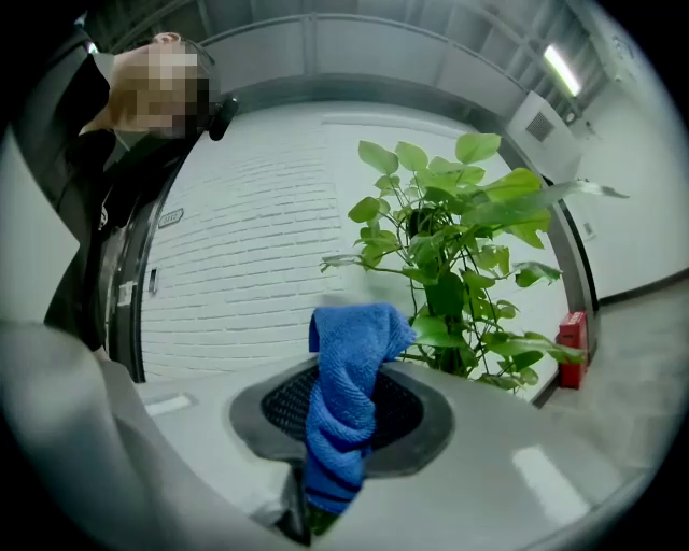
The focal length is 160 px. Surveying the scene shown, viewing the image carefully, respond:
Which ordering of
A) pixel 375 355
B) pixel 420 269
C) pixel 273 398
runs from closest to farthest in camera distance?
pixel 273 398
pixel 375 355
pixel 420 269

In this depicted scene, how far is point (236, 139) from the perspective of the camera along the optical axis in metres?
1.01

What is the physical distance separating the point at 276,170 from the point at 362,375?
1.20m

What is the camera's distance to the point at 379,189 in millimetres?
905

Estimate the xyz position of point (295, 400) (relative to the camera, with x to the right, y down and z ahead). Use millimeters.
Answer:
(-28, 70, 75)

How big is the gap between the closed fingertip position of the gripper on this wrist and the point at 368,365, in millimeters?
31

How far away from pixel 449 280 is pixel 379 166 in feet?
1.37

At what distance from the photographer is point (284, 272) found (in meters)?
0.73

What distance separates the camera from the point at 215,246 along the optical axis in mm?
741

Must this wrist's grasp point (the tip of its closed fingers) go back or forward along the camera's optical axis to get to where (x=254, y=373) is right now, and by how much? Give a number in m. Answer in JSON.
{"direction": "back", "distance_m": 0.037}

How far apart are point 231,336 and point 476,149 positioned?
1134mm

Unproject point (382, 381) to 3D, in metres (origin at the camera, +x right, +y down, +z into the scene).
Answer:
(0.020, 0.060, 0.081)

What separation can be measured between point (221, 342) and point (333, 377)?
2.734ft

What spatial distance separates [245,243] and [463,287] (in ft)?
2.97

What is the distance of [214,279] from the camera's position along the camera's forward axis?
2.284ft

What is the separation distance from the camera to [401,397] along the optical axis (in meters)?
0.07

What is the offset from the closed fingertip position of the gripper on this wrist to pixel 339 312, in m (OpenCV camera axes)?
(0.003, -0.029, -0.005)

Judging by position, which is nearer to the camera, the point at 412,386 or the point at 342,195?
the point at 412,386

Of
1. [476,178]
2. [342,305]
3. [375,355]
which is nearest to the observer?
[375,355]

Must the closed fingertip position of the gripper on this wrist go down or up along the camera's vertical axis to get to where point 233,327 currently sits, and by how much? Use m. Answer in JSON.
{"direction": "down", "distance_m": 0.190}

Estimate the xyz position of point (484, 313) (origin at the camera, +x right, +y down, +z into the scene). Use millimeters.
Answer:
(365, 101, 346)

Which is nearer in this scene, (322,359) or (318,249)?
(322,359)

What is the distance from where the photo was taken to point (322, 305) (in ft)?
2.31

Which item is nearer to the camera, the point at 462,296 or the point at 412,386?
the point at 412,386

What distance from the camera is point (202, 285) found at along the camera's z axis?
682mm

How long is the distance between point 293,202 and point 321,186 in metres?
0.19

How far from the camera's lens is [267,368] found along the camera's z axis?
7.7cm
